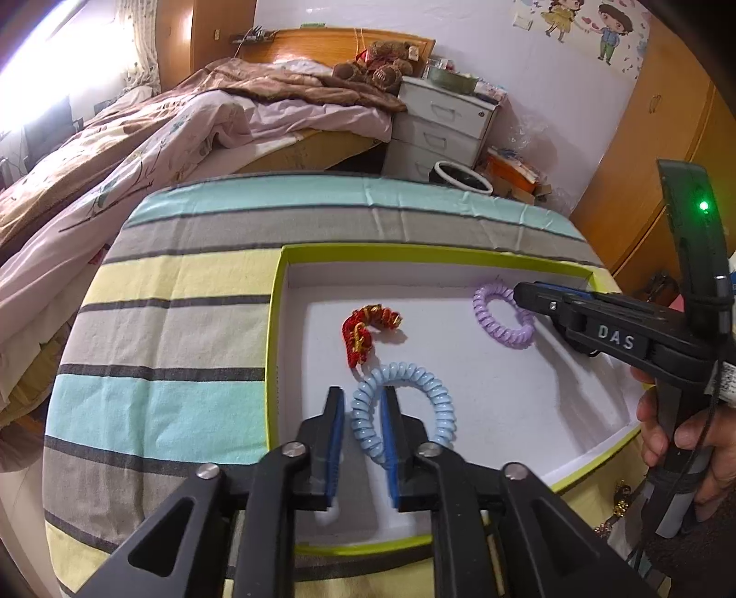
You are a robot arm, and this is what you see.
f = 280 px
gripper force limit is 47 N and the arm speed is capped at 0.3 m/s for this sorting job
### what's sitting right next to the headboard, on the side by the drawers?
a brown teddy bear

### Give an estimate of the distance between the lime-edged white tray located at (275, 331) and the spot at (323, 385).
37 mm

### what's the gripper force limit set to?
47 N

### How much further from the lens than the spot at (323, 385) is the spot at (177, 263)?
33 mm

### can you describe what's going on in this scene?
someone is holding a black gripper device over a shallow box on a table with a striped cloth, and the open jaws of another gripper reach in from the bottom. a few coiled bands and a small braided piece are in the box. behind the table there's an unmade bed, a set of drawers and wooden cupboards.

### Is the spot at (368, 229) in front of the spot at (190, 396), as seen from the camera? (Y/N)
N

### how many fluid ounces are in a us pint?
there are 16 us fluid ounces in a us pint.

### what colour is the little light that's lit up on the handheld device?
green

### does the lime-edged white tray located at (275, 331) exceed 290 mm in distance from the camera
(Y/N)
N

